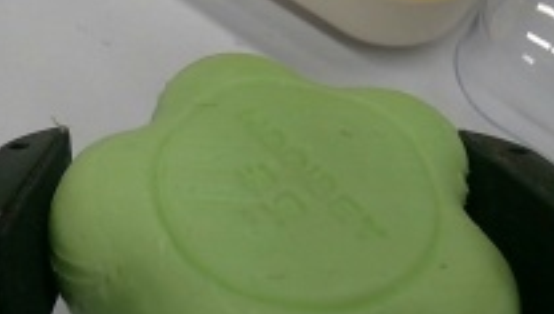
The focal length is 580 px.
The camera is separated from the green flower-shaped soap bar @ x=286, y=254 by 68 millimetres.
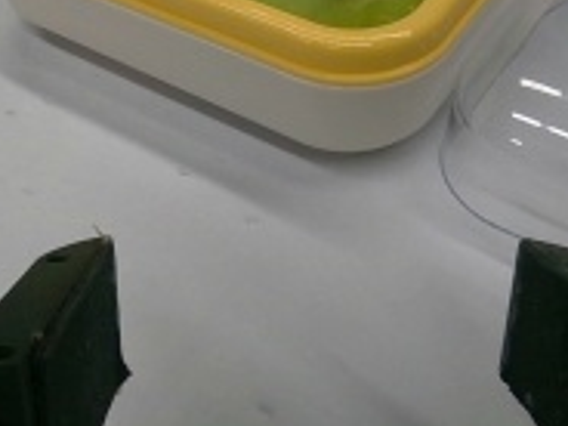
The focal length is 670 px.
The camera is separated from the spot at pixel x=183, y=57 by 156 millimetres.
